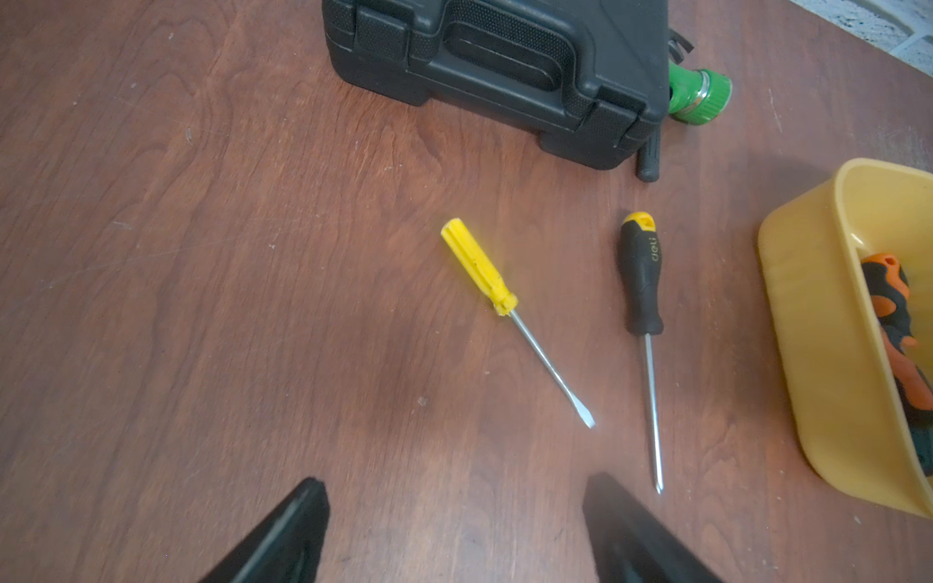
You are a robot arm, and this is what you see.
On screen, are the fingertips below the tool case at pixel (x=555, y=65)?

Yes

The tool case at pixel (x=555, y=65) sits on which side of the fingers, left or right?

Right

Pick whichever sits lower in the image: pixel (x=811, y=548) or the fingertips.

Pixel (x=811, y=548)

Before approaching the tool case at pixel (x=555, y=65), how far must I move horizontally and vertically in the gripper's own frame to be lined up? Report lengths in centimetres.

Right: 7.0 cm and up: 12.2 cm

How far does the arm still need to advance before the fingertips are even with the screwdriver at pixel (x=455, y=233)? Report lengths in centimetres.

15.0 cm

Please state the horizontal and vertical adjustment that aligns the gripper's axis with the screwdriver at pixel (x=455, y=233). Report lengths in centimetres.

Left: 0.3 cm and up: 2.5 cm

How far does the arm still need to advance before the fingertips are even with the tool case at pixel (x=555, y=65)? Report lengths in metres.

0.221 m

